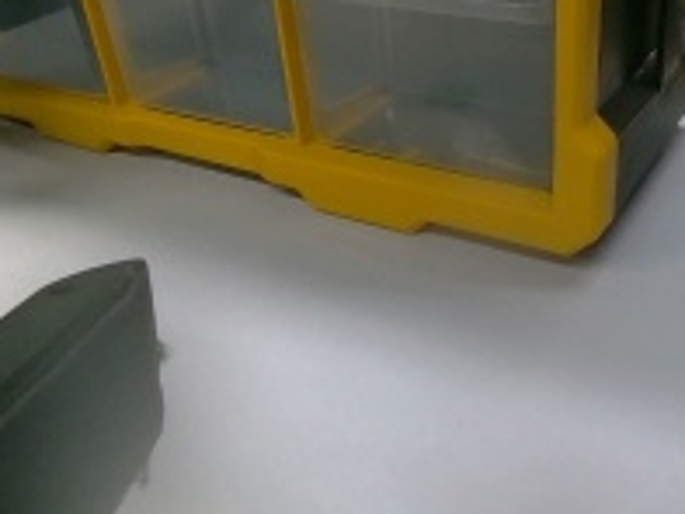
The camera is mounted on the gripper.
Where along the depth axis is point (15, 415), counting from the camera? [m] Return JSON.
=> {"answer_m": 0.066}
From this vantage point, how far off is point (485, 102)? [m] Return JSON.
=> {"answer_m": 0.269}
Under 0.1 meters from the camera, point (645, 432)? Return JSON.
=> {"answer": false}
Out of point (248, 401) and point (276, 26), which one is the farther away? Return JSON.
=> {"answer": "point (276, 26)"}
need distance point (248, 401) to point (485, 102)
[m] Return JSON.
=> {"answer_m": 0.132}
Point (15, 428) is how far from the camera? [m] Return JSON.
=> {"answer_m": 0.066}
